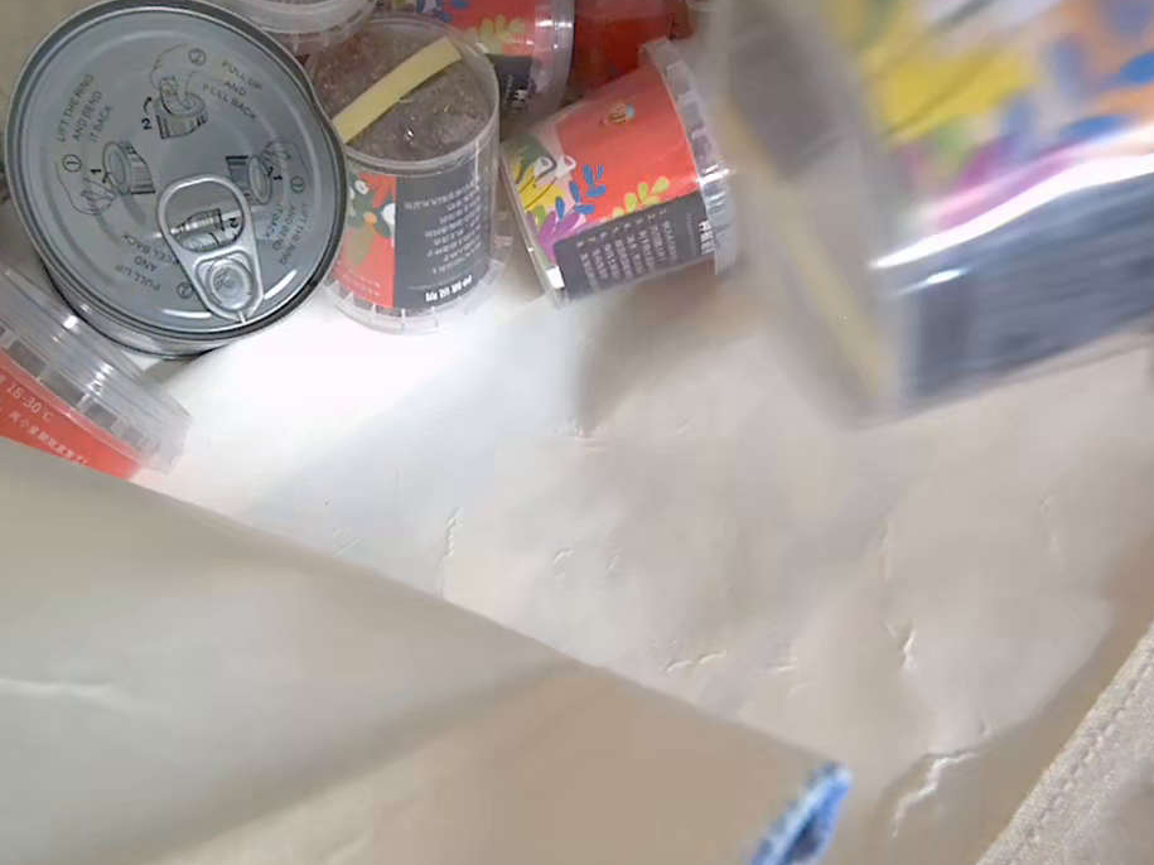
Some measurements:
The metal can @ x=169, y=136 — how wide is it in reality, in m? 0.073 m.
How far away does the metal can @ x=169, y=136 sit from the point where this was shot, in m? 0.198 m.
